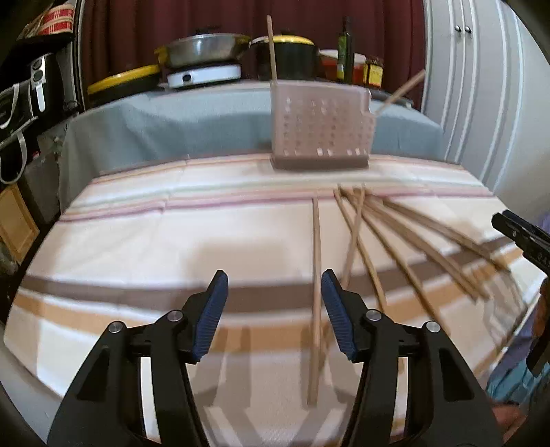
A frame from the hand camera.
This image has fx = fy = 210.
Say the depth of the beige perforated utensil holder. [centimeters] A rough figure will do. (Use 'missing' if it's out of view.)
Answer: 31 cm
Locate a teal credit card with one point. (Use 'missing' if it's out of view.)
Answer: missing
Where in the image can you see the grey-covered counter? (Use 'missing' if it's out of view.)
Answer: (172, 113)
